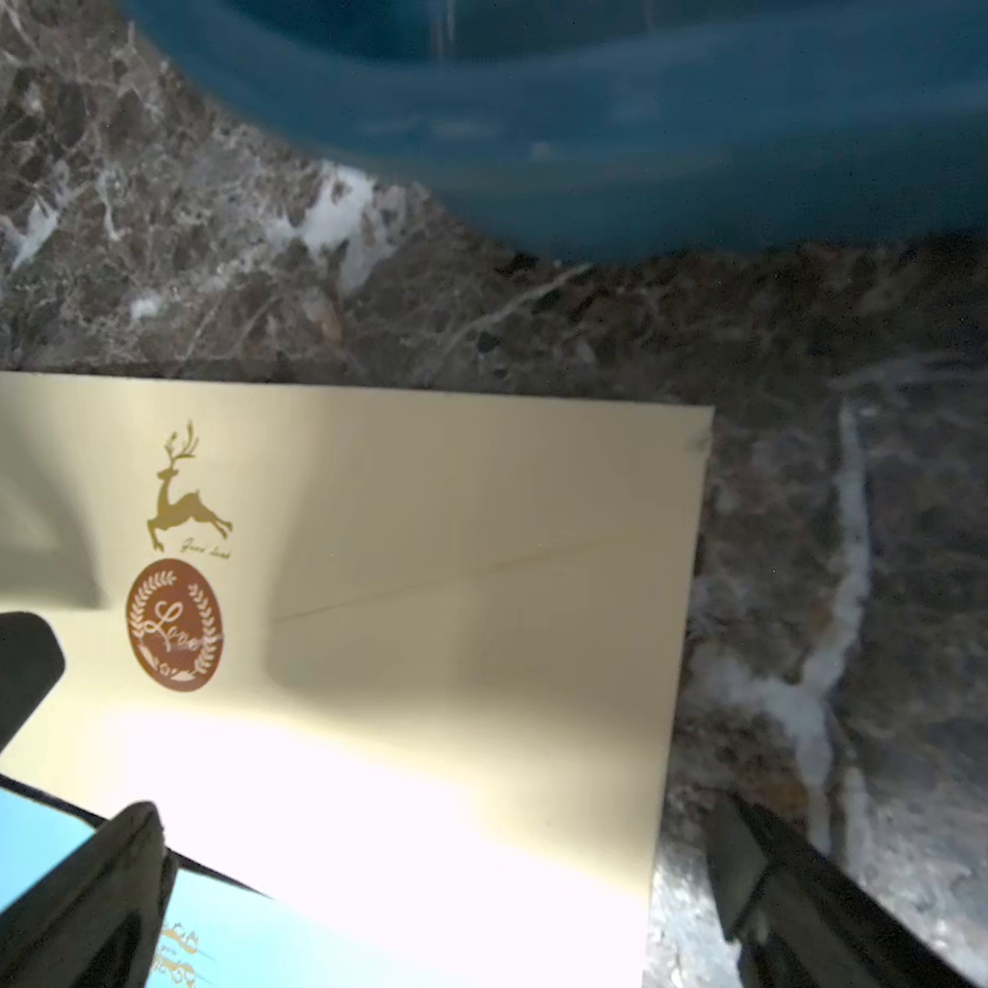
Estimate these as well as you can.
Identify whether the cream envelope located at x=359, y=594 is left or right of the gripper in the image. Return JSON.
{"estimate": "left"}
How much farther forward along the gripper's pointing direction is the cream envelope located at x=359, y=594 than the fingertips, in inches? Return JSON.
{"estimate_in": 1.4}
